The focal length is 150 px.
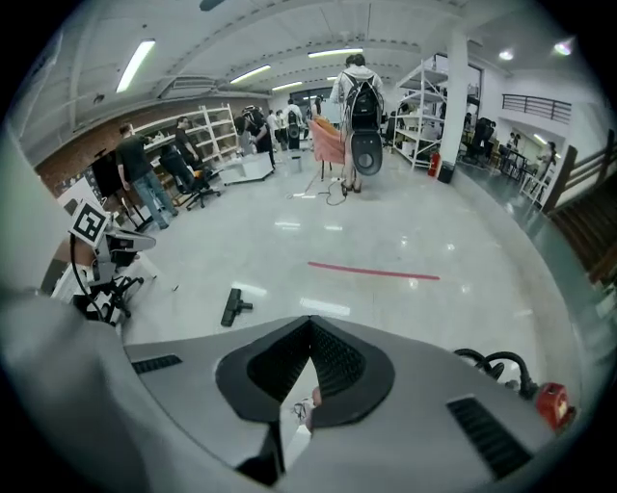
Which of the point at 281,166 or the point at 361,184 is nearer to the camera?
the point at 361,184

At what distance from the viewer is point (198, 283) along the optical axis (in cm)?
96.2

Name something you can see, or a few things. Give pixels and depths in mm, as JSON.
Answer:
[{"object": "nozzle", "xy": [231, 307], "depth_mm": 765}]

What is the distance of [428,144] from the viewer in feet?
6.40

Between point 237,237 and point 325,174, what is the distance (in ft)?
5.69

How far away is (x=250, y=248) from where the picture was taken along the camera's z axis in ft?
3.87

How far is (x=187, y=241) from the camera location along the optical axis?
1.40 m

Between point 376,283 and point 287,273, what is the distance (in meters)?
0.57

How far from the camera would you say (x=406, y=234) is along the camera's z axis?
1104mm

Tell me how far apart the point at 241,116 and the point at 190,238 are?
2.09 metres

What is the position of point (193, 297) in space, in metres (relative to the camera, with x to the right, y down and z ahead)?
(-0.887, 0.385, 0.874)

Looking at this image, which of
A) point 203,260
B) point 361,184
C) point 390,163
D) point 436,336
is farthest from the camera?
point 390,163

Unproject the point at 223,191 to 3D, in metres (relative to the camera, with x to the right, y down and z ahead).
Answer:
(-1.679, -1.031, 2.401)

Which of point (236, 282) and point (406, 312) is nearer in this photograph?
point (406, 312)

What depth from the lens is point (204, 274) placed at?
1018mm

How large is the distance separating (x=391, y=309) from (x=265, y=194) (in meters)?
2.00

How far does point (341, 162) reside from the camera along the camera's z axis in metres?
1.79

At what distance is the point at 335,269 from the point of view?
0.95 metres
